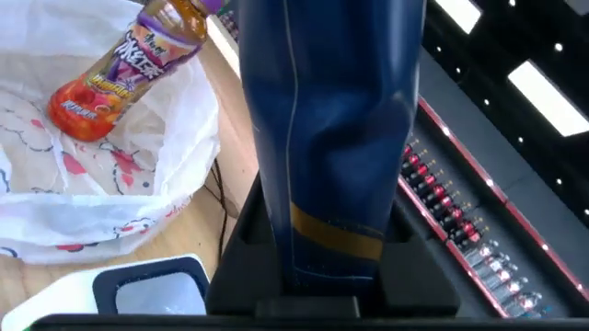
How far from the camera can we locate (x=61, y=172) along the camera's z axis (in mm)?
289

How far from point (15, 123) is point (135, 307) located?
0.23 metres

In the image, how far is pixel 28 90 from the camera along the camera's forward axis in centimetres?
31.9

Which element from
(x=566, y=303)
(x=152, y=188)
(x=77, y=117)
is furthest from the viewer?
(x=566, y=303)

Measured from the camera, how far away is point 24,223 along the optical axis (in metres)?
0.21

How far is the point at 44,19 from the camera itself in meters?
0.31

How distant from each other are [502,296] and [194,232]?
171.4 centimetres

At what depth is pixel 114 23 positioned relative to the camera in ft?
1.19

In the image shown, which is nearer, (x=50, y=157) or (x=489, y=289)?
(x=50, y=157)

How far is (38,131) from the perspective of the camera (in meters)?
0.30

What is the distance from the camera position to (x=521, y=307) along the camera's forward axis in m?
1.46

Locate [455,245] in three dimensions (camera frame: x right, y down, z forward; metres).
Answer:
(0.864, 0.423, 1.583)

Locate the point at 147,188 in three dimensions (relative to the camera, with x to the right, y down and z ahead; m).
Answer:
(-0.181, 0.028, 0.373)

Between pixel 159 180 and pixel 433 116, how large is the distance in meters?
2.09

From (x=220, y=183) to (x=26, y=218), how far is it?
13.49 inches

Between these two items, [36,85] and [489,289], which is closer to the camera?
[36,85]

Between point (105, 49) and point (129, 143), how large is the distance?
4.90 inches

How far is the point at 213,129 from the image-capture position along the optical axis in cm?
38.0

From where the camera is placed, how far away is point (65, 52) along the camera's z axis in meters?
0.35

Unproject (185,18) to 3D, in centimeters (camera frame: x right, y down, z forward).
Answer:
(-11.0, -15.2, 30.5)

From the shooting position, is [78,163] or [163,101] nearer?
[78,163]

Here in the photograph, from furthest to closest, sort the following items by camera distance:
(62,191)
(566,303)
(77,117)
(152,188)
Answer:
(566,303) → (152,188) → (77,117) → (62,191)
